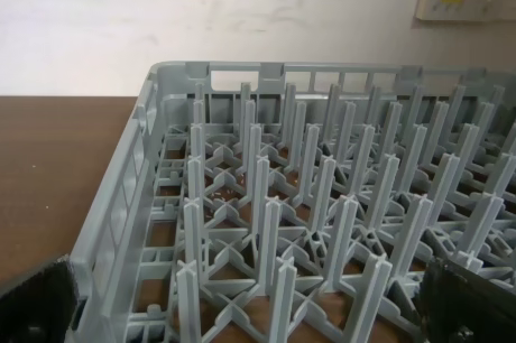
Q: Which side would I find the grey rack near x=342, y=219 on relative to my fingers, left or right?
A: right
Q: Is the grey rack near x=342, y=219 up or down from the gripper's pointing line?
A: down
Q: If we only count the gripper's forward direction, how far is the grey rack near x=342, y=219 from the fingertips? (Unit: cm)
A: 14.0
